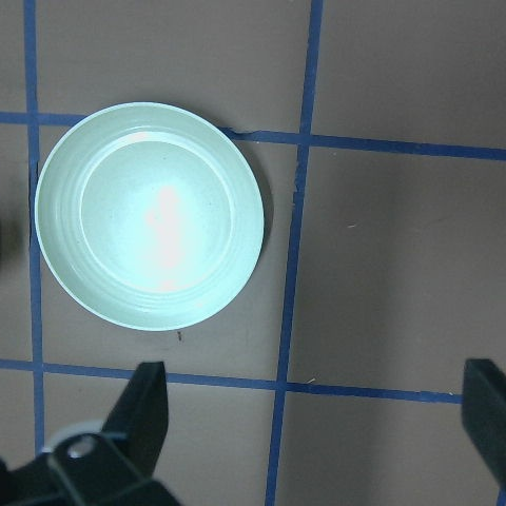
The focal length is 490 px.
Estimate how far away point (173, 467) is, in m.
0.51
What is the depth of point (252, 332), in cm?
47.4
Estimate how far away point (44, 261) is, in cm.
46.0
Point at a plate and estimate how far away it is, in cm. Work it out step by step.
Pixel: (149, 205)
Opposite edges: (35, 216), (263, 216)
Size in pixels = 263 - 35 = 228 px
Physical size ≈ 19.7 cm
Depth = focal length * physical size / size in pixels = 490 * 19.7 / 228 = 42.3 cm
